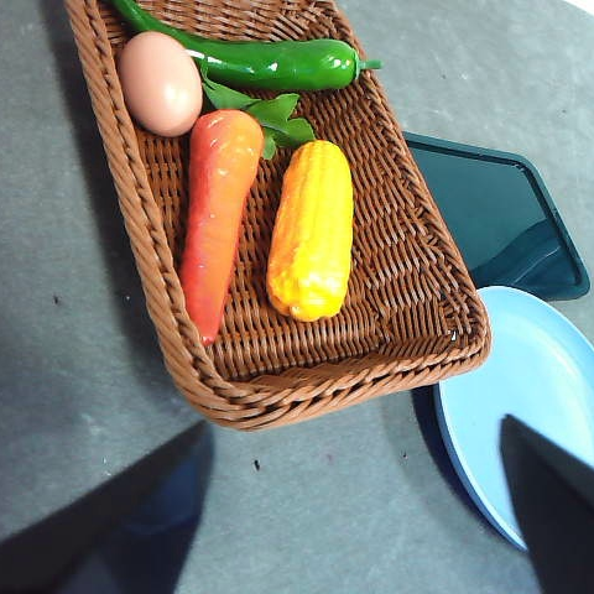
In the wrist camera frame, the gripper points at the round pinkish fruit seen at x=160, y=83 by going up.
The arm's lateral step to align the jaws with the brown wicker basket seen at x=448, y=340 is 5.2 cm to the right.
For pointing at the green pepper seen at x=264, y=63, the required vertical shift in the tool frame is up.
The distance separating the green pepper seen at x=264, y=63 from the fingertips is 31.7 cm.
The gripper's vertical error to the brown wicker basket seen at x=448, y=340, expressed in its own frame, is 7.0 cm down.
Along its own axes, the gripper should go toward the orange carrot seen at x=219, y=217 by 7.4 cm to the left and 0.7 cm up.
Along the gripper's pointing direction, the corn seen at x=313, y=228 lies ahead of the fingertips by 19.5 cm.
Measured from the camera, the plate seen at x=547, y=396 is 44.8 cm away.
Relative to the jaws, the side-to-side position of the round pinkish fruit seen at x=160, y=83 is 10.9 cm to the left.
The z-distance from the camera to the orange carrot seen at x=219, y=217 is 29.5 cm.
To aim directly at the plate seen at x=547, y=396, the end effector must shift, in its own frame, down.
